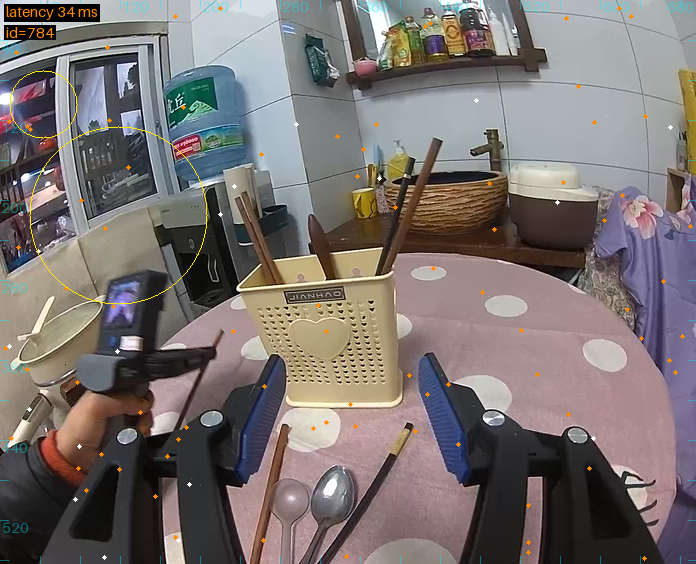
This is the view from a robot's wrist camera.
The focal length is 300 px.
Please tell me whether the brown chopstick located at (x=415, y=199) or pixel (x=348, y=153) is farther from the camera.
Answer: pixel (x=348, y=153)
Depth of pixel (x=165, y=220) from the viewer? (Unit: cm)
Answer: 91.4
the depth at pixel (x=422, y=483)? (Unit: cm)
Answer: 20.8
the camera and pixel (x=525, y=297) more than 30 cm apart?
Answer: Yes.
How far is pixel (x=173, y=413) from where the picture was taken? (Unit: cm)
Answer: 32.6
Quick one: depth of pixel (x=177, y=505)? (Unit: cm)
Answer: 20.0
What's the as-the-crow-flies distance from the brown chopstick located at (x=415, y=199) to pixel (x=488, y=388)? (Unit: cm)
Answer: 21.9
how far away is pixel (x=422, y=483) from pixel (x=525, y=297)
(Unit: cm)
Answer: 35.6
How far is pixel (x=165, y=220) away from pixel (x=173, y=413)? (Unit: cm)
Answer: 81.9
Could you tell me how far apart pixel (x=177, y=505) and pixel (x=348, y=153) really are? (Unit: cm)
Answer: 116.7
